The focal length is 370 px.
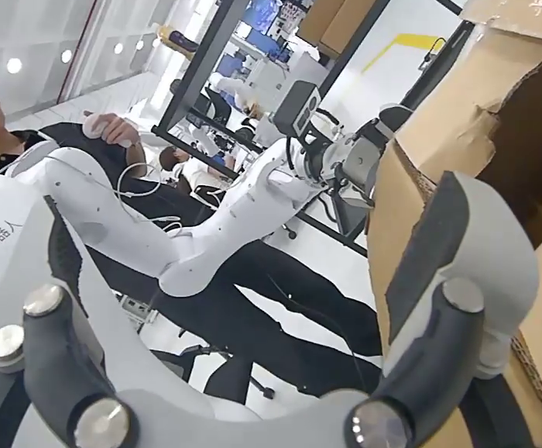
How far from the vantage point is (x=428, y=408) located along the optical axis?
0.071 meters

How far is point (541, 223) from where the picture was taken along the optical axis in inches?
14.85

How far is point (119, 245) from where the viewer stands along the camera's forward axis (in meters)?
0.659

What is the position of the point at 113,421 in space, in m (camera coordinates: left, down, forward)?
(0.024, 0.030, 0.063)

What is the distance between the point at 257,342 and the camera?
3.374ft

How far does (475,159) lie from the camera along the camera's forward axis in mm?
286

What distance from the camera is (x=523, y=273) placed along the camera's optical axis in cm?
8.1

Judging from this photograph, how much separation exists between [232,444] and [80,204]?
58.1 centimetres

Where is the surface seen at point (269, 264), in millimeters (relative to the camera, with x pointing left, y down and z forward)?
(7, 126, 1152)

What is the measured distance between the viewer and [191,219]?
1.003 meters

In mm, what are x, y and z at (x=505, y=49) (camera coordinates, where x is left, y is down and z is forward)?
(-192, -137, 288)

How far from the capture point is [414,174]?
1.036 ft

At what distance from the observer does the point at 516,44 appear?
279mm
